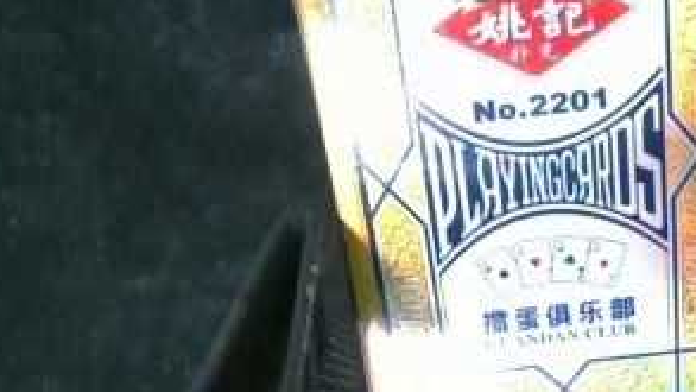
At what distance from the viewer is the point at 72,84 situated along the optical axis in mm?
130

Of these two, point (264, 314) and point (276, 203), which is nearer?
point (264, 314)

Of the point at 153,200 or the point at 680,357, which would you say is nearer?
the point at 680,357

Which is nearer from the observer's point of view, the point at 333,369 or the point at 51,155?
the point at 333,369

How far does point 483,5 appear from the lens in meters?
0.099

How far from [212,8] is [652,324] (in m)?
0.082

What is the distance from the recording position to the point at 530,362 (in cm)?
11.6

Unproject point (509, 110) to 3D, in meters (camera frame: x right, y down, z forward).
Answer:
(0.022, -0.012, 0.103)

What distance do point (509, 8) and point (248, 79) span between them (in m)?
0.045

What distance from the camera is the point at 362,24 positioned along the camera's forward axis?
0.103 meters

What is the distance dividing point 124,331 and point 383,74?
0.233 ft

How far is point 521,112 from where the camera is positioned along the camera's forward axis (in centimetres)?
10.3

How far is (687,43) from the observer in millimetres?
97

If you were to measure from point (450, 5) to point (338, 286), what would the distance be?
1.61 inches

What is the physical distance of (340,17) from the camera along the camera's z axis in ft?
0.339

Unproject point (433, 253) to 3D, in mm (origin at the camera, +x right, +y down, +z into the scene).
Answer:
(13, 8, 112)

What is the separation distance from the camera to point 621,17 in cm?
9.7
